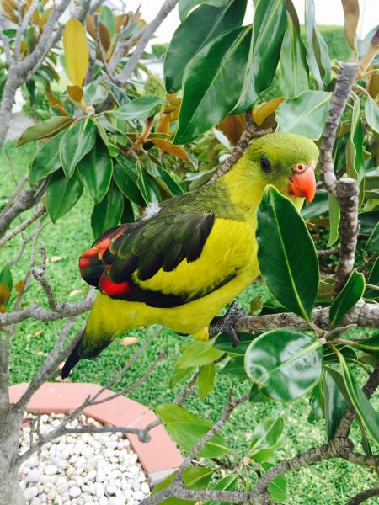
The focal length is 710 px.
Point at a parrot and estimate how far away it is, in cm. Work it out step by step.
Location: (190, 250)
Edge pixels: (61, 371), (314, 144)
Size in pixels = √((314 - 61)² + (371 - 144)²) = 340 px
Actual size ≈ 39.6 cm
Distance = focal length · actual size / size in pixels = 710 · 39.6 / 340 = 82.7 cm
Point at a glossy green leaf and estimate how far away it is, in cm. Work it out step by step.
Location: (286, 253)
Edge pixels: (269, 186), (305, 317)
Size in pixels = √((305 - 269)² + (317 - 186)²) = 136 px
Actual size ≈ 11.9 cm
Distance = focal length · actual size / size in pixels = 710 · 11.9 / 136 = 62.1 cm
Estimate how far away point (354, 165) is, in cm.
73.1
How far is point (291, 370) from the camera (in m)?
0.581
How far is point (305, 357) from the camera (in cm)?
59.2
